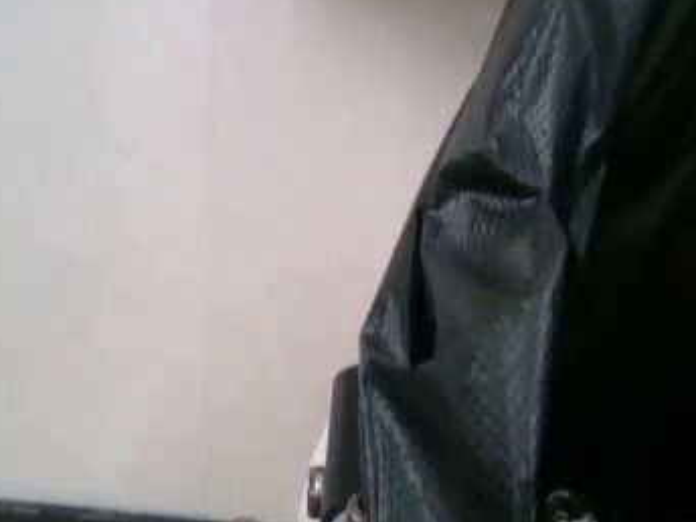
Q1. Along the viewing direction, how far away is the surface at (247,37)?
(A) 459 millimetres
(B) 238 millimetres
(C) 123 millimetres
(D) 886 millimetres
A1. (A)

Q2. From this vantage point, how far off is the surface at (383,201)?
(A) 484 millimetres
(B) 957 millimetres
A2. (A)

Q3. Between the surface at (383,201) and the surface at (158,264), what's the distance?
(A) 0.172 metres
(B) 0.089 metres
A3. (A)

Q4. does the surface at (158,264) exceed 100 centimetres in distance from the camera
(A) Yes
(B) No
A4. (B)

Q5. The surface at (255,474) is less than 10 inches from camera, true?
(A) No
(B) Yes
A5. (A)

